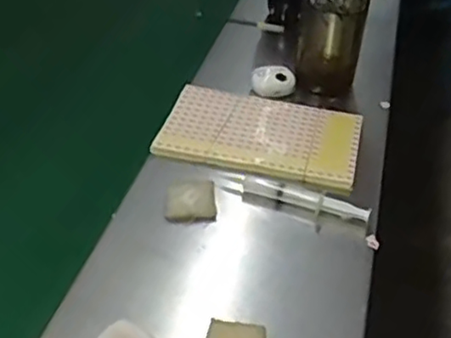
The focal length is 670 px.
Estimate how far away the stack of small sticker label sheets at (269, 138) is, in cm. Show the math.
Endpoints: (167, 116), (358, 155)
Real size: about 21.0 cm
Size in pixels = sqrt((358 - 167)^2 + (155 - 116)^2) = 195 px
Distance = focal length * real size / size in pixels = 670 * 21.0 / 195 = 72.2 cm
